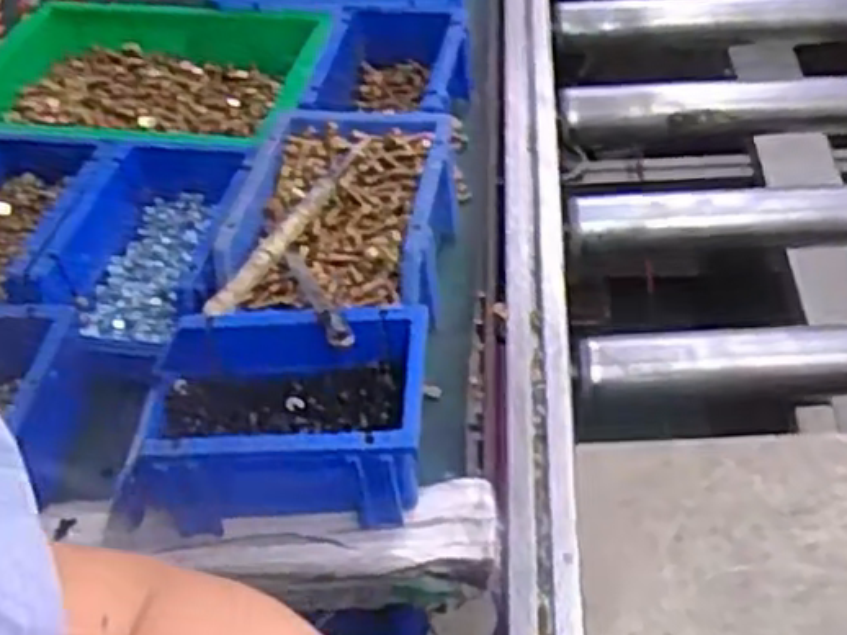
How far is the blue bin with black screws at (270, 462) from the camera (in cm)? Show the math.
Edges: (138, 423), (421, 423)
Actual size ≈ 15.4 cm
Size in pixels = 421 − 138 = 283 px
Focal length ≈ 1040 px
Depth = focal length × actual size ÷ size in pixels = 1040 × 15.4 ÷ 283 = 56.6 cm
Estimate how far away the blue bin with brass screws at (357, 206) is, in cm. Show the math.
Edges: (228, 223), (450, 223)
Actual size ≈ 14.3 cm
Size in pixels = 450 − 228 = 222 px
Depth = focal length × actual size ÷ size in pixels = 1040 × 14.3 ÷ 222 = 67.0 cm
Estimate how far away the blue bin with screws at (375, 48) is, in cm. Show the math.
Edges: (315, 65), (469, 69)
Actual size ≈ 11.8 cm
Size in pixels = √((469 − 315)² + (69 − 65)²) = 154 px
Depth = focal length × actual size ÷ size in pixels = 1040 × 11.8 ÷ 154 = 79.7 cm
